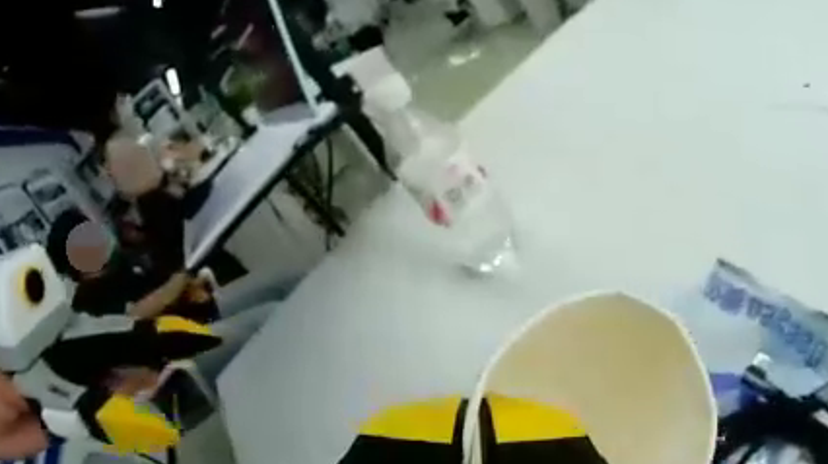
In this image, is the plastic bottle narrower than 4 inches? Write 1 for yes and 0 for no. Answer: 1
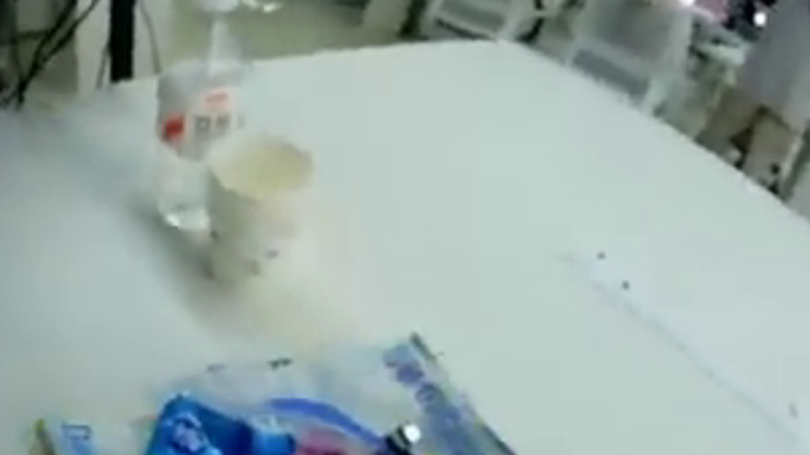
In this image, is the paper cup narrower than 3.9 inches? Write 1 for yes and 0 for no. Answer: 1
